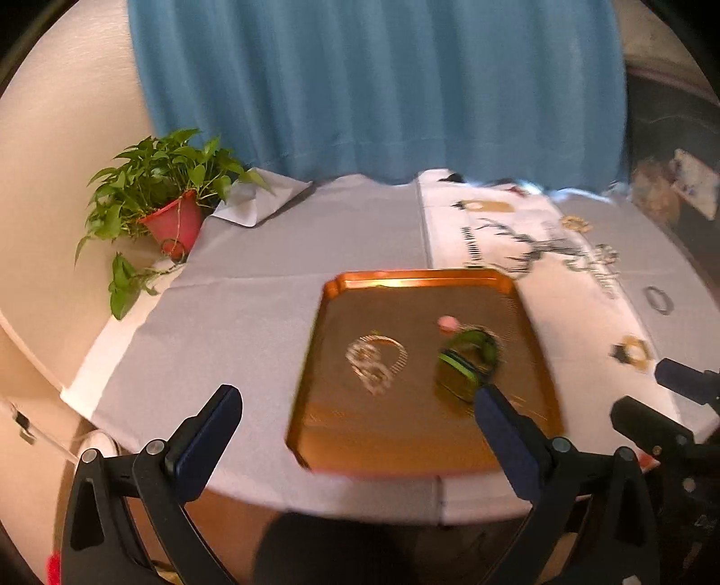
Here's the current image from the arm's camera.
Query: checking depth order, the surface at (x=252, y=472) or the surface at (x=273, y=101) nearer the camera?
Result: the surface at (x=252, y=472)
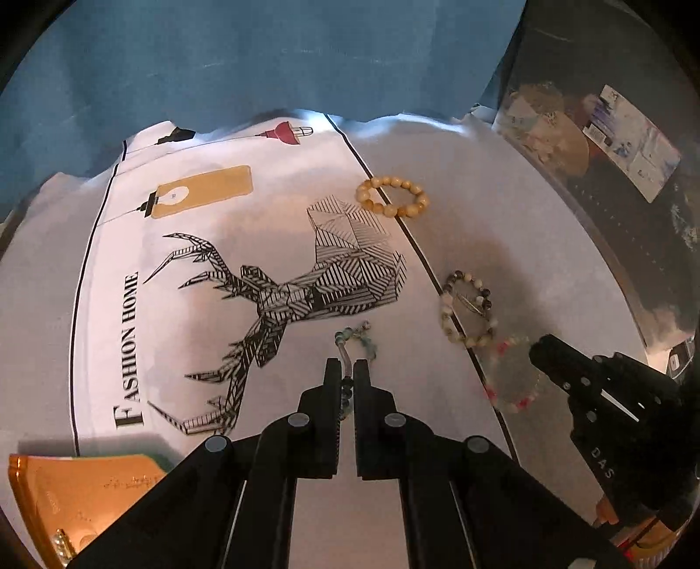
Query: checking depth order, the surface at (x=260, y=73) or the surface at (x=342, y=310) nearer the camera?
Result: the surface at (x=342, y=310)
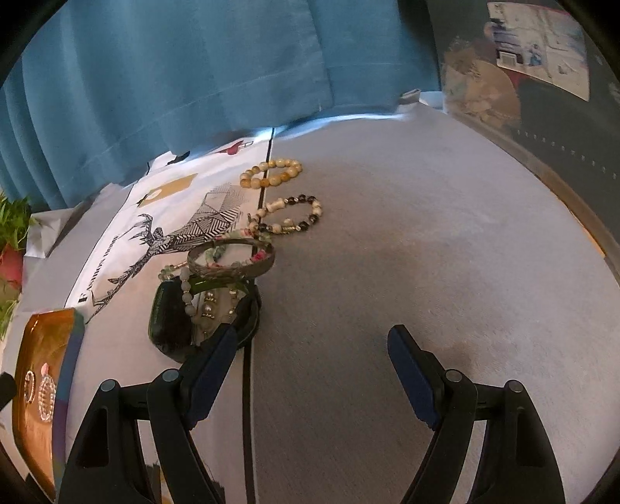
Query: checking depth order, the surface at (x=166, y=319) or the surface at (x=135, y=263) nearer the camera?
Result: the surface at (x=166, y=319)
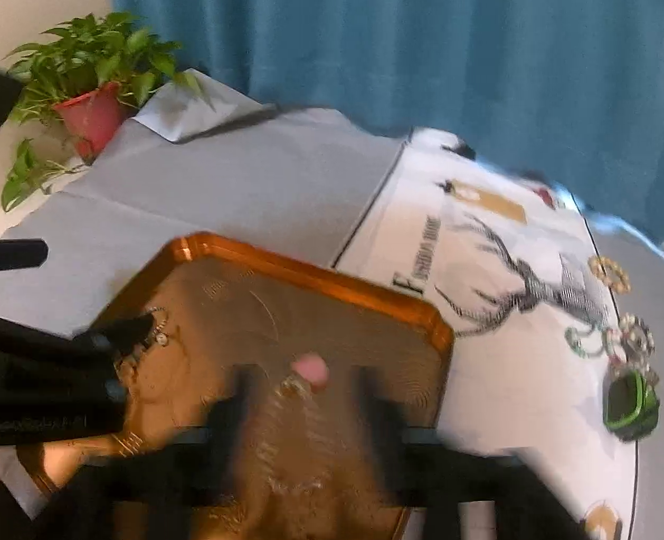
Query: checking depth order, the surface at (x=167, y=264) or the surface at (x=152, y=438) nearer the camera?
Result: the surface at (x=152, y=438)
